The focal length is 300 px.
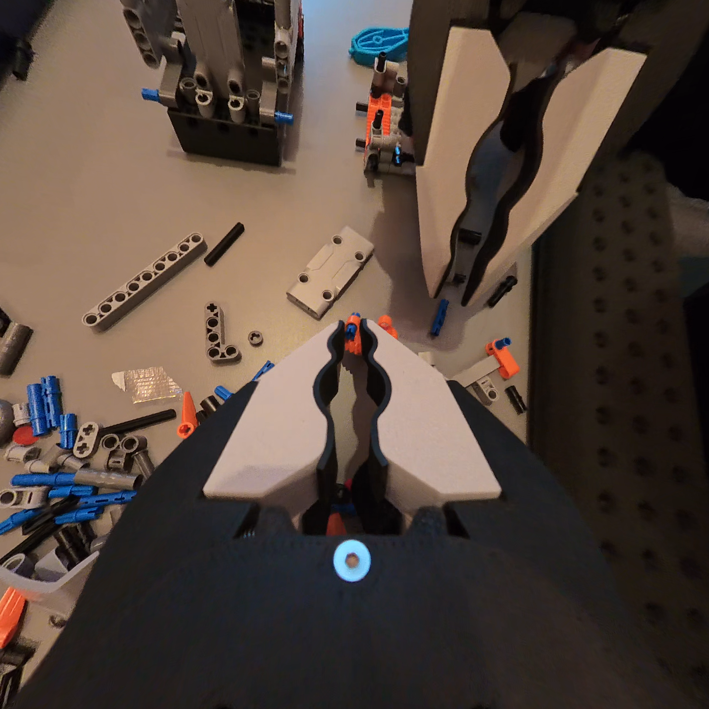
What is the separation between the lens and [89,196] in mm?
166

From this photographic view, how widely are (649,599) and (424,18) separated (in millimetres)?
258

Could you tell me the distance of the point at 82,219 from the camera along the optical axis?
0.16 meters

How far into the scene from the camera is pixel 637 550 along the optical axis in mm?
144

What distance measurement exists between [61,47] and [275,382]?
273mm

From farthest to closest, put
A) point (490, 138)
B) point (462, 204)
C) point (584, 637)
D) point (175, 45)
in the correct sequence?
point (490, 138) > point (175, 45) > point (462, 204) > point (584, 637)

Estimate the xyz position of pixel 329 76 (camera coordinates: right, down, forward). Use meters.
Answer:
(-0.018, -0.203, 0.217)

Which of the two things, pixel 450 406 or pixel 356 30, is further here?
pixel 356 30

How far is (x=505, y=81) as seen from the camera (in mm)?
107

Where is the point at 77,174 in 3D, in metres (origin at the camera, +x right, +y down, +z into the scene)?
(-0.156, -0.102, 0.168)

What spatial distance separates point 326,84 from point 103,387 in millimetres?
244

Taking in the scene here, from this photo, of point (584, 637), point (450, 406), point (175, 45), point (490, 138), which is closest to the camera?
point (584, 637)

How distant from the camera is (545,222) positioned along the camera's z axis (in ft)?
0.43

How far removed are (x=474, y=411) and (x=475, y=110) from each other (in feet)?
0.37

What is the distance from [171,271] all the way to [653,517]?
27.9 centimetres

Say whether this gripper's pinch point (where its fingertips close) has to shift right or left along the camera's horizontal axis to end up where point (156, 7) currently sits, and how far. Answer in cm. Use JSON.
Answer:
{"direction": "left", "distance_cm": 9.8}

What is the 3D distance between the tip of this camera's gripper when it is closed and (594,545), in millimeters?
118

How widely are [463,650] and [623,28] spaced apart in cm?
17.1

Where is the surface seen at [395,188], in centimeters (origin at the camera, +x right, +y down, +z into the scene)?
(2.8, -11.2, 20.1)

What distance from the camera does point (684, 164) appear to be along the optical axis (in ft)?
0.73

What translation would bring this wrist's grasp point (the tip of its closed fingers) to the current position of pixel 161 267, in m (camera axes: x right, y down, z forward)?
(-0.103, -0.031, 0.008)

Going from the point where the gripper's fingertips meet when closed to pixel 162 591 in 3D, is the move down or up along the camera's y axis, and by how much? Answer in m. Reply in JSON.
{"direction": "down", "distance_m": 0.052}

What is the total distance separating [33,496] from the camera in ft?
0.40

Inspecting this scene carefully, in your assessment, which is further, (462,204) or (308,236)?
(308,236)

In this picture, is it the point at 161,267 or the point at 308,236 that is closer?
the point at 161,267

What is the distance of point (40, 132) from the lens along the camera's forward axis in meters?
0.17

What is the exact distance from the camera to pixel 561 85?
0.343ft
